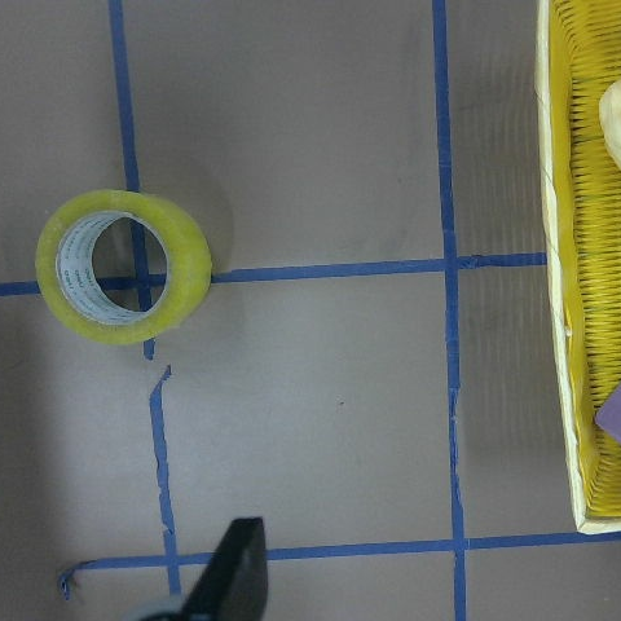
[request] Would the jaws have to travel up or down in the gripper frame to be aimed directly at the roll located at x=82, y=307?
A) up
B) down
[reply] A
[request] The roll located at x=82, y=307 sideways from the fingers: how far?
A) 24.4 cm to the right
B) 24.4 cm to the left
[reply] B
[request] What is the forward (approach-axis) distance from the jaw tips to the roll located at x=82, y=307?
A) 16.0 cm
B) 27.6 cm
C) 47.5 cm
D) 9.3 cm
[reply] B
